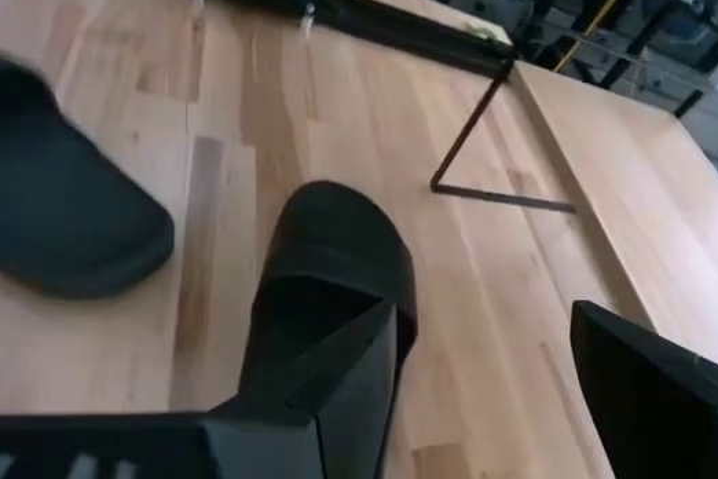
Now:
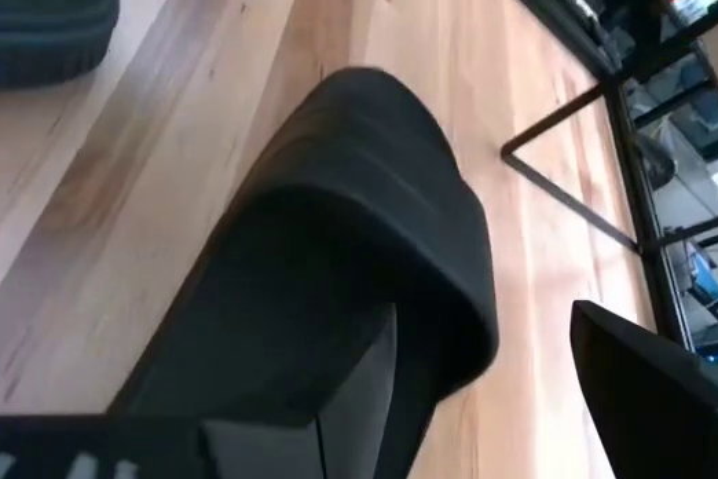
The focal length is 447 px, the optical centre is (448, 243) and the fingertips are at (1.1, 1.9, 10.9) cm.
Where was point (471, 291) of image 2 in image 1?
[405, 310]
